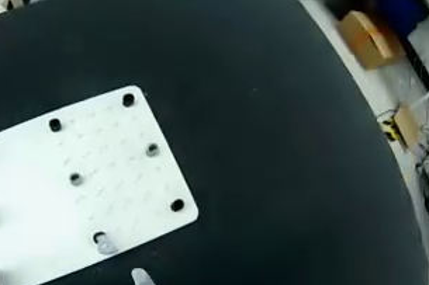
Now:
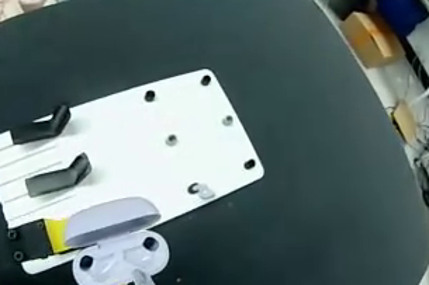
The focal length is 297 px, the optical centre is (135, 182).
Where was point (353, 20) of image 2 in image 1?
[351, 20]
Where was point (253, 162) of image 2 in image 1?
[182, 202]
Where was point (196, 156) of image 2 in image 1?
[105, 198]
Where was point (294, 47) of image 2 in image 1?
[259, 50]
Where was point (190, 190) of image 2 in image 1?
[95, 240]
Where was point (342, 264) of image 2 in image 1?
out of view
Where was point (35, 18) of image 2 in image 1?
out of view
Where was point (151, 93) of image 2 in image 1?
[55, 121]
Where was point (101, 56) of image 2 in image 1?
[14, 80]
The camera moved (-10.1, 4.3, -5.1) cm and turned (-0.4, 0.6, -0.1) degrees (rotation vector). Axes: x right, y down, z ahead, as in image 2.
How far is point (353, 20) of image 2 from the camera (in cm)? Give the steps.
Same point in image 1: (351, 20)
Lens distortion: too large to triangulate
Estimated depth ≈ 143.5 cm
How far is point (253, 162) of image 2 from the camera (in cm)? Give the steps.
Same point in image 1: (182, 202)
Lens distortion: too large to triangulate
Estimated depth ≈ 33.7 cm
